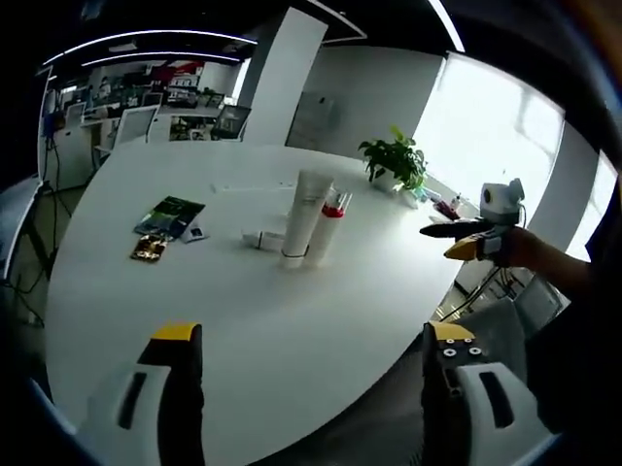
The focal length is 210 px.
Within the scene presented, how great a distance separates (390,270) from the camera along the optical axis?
1.573 feet

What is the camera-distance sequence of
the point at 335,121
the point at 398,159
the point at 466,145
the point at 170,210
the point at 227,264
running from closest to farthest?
the point at 227,264 → the point at 170,210 → the point at 398,159 → the point at 466,145 → the point at 335,121

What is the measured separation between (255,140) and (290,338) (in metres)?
2.976

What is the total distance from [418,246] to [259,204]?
53.8 centimetres

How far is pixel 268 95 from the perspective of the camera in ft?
7.669

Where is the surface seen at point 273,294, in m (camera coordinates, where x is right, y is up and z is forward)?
(-0.068, -0.100, 0.320)

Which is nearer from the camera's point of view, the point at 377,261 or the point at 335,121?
the point at 377,261

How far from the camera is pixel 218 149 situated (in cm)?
81.8

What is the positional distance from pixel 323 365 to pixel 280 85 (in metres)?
3.109

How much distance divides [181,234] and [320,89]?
379.2 centimetres

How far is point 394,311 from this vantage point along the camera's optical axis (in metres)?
0.369

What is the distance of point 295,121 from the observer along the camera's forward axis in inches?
140.00

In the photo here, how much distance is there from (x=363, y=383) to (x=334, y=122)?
3.445 meters

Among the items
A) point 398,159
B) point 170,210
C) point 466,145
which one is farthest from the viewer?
point 466,145

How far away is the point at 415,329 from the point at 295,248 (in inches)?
11.29

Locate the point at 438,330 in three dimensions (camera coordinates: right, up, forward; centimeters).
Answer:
(6.7, -5.3, 8.7)

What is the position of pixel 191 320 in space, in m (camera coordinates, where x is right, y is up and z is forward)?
(-0.170, -0.122, 0.228)

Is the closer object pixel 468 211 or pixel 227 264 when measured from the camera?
pixel 227 264

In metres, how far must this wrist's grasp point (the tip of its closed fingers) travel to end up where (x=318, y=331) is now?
0.192

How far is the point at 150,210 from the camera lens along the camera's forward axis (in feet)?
1.183

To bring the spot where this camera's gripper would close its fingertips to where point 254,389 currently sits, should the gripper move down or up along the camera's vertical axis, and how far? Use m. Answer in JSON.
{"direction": "down", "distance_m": 0.138}

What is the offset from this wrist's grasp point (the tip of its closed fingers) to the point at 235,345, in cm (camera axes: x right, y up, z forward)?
(-10.2, -9.7, 10.2)

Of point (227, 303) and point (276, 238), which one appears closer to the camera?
point (227, 303)

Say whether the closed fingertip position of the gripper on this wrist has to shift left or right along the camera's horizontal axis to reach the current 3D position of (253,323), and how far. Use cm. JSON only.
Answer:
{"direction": "left", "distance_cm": 8.6}

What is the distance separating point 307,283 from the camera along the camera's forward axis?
363 millimetres

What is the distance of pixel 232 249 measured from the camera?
0.368 meters

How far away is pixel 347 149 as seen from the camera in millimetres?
2951
